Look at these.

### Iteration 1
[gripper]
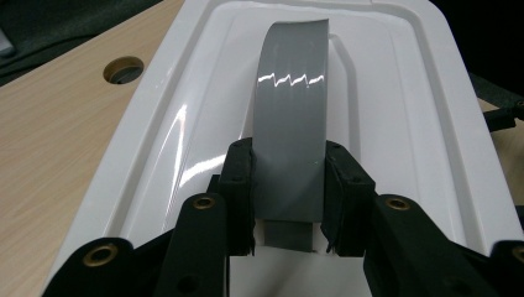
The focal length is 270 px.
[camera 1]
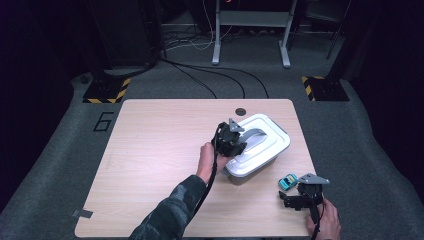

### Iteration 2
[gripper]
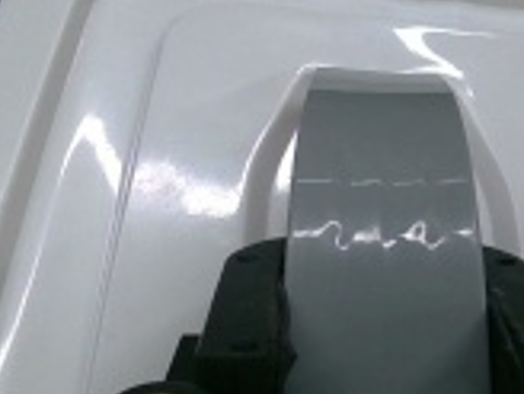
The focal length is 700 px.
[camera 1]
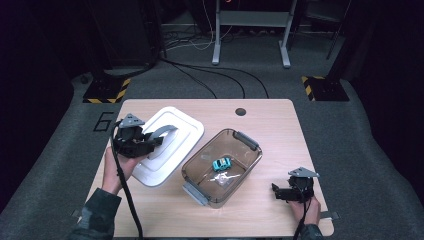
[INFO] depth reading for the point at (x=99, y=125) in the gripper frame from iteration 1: 29.0 cm
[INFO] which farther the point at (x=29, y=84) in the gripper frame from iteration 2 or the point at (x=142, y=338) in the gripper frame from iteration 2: The point at (x=29, y=84) in the gripper frame from iteration 2
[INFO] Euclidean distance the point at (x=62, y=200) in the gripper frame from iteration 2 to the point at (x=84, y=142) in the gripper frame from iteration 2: 1.9 cm
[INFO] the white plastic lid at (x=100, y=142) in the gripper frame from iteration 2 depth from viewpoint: 16.3 cm
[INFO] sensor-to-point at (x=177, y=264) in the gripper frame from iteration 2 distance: 14.1 cm
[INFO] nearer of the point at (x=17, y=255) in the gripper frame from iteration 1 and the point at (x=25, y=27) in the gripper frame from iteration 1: The point at (x=17, y=255) in the gripper frame from iteration 1
